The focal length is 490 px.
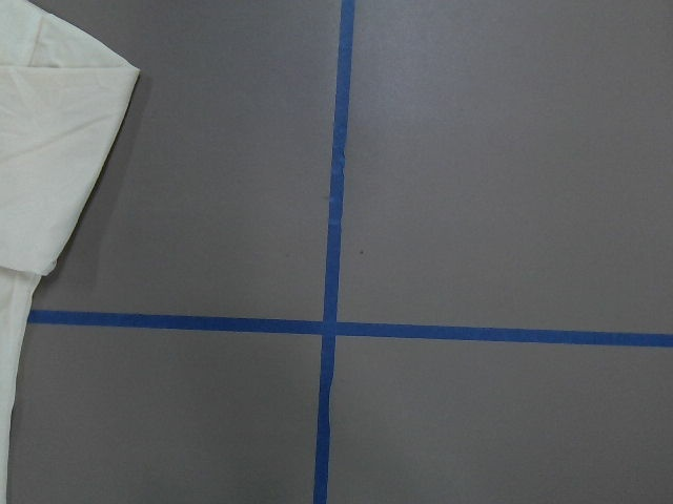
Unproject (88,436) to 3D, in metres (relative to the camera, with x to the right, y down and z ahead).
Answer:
(-0.177, 0.132, 0.345)

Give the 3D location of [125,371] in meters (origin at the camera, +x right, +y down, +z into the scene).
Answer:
(-0.151, 0.086, 0.347)

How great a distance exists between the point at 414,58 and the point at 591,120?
14.1cm

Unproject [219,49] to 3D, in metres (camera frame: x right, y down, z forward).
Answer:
(-0.086, -0.145, 0.352)

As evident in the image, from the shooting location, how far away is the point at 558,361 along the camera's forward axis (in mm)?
362

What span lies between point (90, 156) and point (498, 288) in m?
0.307

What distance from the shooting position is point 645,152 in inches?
14.43

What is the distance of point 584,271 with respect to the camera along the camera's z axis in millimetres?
364

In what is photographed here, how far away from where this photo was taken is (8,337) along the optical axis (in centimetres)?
33.9

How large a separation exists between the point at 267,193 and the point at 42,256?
157mm

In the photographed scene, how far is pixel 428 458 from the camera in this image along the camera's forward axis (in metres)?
0.357

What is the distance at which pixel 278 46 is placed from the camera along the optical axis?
1.160 feet

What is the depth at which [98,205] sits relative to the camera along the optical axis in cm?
34.6

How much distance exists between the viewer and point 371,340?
356mm

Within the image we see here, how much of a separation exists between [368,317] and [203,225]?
13.7 centimetres

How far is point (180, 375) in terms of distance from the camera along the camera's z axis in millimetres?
349

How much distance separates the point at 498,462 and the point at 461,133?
24.5 centimetres

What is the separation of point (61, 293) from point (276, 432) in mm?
182
